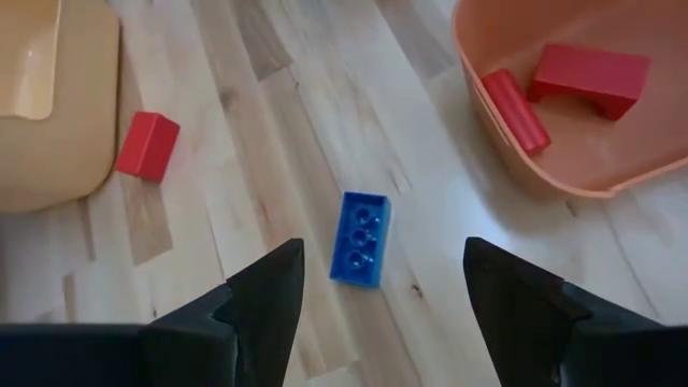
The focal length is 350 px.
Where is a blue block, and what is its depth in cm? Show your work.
Position in the image: (367, 209)
Edges: (353, 284), (367, 193)
Span in pixels = √((367 - 353)² + (284 - 193)²) = 92 px
True span ≈ 6.5 cm
Depth = focal length × true span / span in pixels = 350 × 6.5 / 92 = 24.7 cm
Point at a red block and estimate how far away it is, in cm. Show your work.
Position in the image: (154, 130)
Edges: (137, 175), (158, 114)
Span in pixels = √((158 - 137)² + (175 - 114)²) = 65 px
True span ≈ 6.1 cm
Depth = focal length × true span / span in pixels = 350 × 6.1 / 65 = 32.8 cm
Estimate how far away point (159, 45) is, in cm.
39.2
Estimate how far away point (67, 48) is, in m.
0.32
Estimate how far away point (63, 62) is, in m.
0.32
